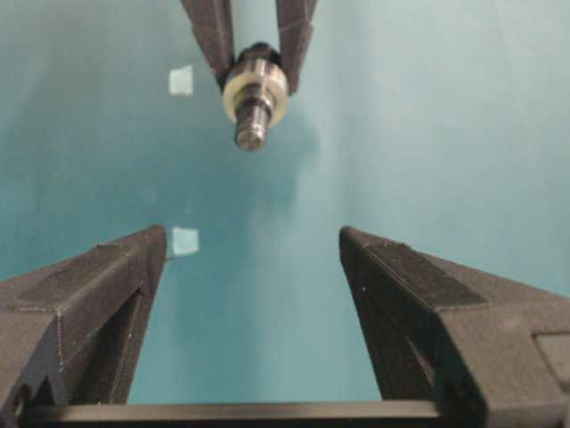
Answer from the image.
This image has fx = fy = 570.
Give the depth of the surface at (79, 37) relative to the camera.
A: 185 millimetres B: 290 millimetres
B: 290 millimetres
Give the depth of the surface at (278, 206) relative to the camera.
A: 264 millimetres B: 84 millimetres C: 149 millimetres
A: 264 millimetres
Give the depth of the surface at (351, 319) relative to the camera.
A: 634 millimetres B: 1016 millimetres C: 395 millimetres D: 247 millimetres
D: 247 millimetres
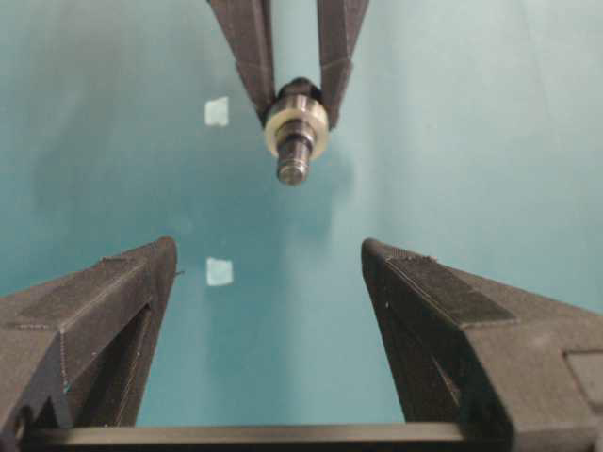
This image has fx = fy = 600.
Give the depth of the surface at (457, 143) relative to the camera.
A: 200 millimetres B: 92 millimetres C: 296 millimetres D: 136 millimetres
C: 296 millimetres
Give the depth of the surface at (240, 371) relative to the camera.
A: 1193 millimetres B: 250 millimetres C: 546 millimetres D: 2607 millimetres
B: 250 millimetres
Give the depth of the surface at (550, 236) relative to the camera.
A: 281 millimetres B: 2756 millimetres C: 1288 millimetres D: 602 millimetres
A: 281 millimetres
